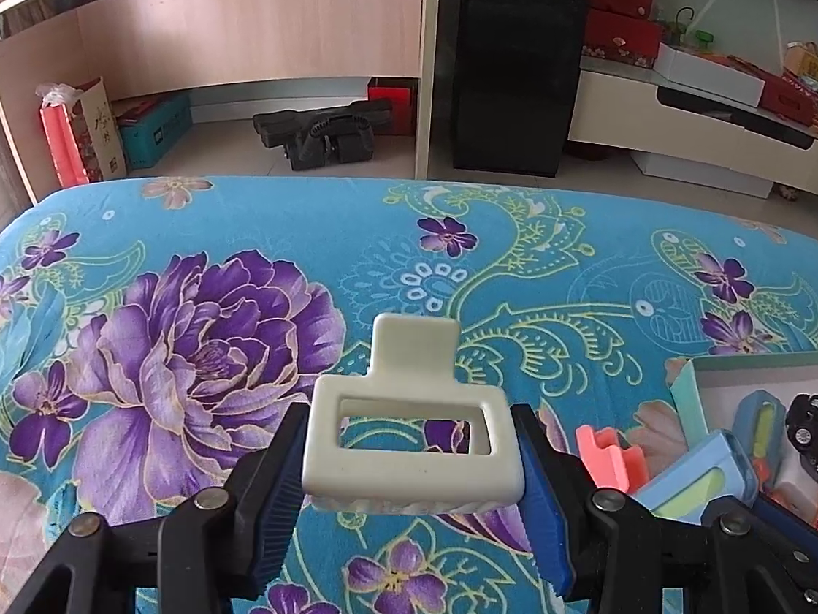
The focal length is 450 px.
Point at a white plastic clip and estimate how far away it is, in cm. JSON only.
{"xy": [410, 381], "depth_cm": 11.4}
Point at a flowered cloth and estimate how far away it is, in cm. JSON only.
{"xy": [134, 338], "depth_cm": 26.0}
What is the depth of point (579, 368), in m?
0.26
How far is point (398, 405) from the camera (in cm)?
11.0
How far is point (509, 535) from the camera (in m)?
0.19
